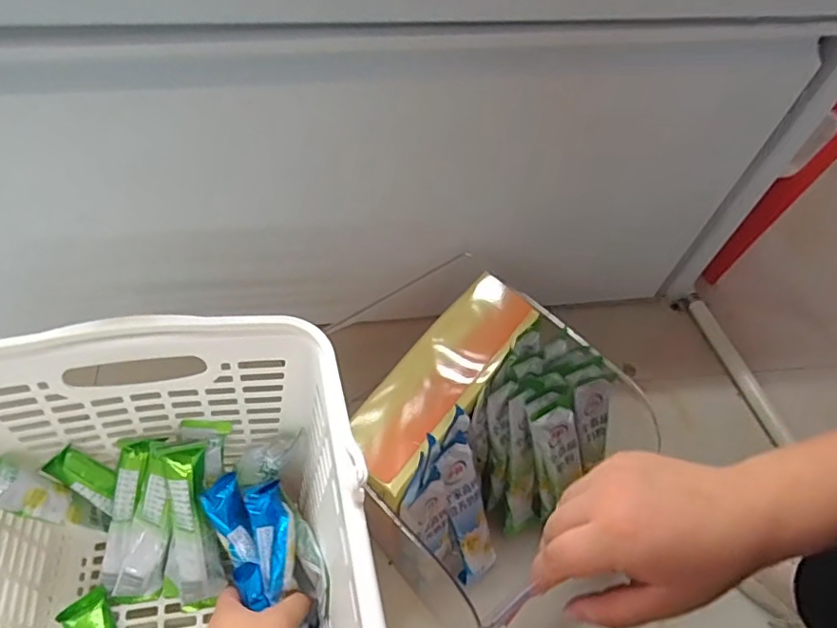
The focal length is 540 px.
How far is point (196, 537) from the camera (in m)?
0.473
